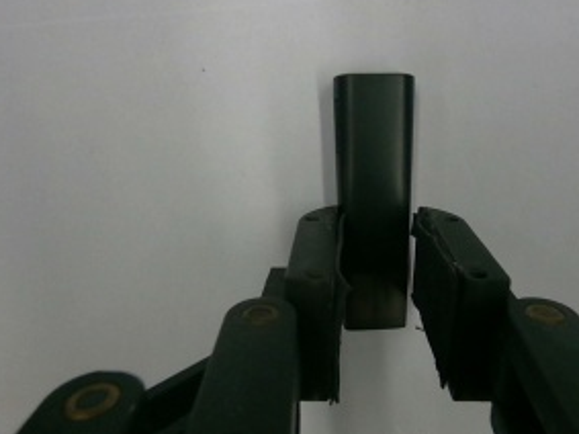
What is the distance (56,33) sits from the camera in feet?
0.36

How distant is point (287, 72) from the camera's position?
0.11 m

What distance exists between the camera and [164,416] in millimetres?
65

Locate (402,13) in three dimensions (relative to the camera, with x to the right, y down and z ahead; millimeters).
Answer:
(27, -49, 104)

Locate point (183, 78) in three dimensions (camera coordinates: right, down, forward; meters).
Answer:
(-0.025, -0.033, 0.110)

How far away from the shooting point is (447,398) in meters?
0.12

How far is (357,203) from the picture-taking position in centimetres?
9.0

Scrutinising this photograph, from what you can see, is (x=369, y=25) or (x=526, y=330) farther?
(x=369, y=25)

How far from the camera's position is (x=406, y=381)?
0.12 meters

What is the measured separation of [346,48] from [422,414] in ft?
0.33

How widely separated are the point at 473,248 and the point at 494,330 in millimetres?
15

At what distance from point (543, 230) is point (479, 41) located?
0.05m

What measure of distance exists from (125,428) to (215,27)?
0.09 metres

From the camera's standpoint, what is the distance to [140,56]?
4.30 inches

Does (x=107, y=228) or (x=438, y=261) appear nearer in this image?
(x=438, y=261)

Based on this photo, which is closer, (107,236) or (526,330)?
(526,330)

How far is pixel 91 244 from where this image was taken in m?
0.12
